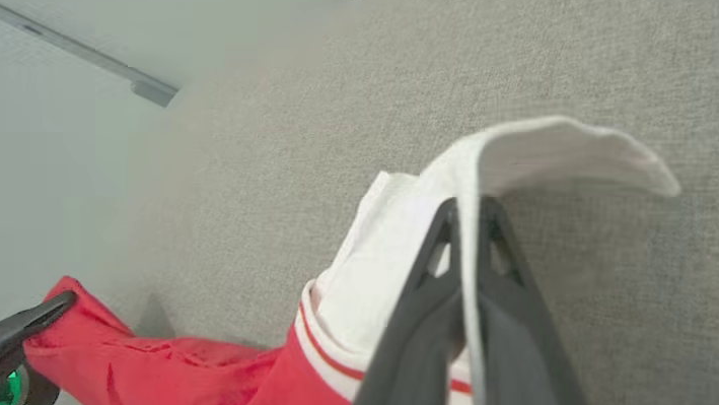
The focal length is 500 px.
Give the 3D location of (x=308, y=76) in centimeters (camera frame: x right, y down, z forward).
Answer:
(-3.0, -7.7, 31.3)

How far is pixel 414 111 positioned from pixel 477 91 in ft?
0.115

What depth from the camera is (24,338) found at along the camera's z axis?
35.0 centimetres

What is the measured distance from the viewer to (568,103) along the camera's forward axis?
0.515ft

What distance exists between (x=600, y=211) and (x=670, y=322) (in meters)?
0.036

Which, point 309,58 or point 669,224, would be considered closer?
point 669,224

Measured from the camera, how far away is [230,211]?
32.3 centimetres

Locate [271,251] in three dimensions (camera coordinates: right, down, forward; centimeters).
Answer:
(-4.3, 2.4, 26.7)

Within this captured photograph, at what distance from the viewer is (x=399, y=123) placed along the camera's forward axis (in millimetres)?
225

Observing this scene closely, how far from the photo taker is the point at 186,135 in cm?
44.9

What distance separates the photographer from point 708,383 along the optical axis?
0.339 feet

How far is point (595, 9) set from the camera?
0.162 m

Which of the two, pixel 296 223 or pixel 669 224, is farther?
pixel 296 223

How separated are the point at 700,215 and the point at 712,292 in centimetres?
2.0

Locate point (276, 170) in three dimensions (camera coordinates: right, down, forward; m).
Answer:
(-0.046, -0.019, 0.299)

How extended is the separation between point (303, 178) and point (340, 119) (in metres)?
0.036

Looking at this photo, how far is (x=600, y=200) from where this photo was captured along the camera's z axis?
0.451ft

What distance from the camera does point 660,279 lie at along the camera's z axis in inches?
4.63

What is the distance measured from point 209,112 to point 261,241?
0.618 feet

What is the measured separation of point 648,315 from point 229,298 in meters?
0.220
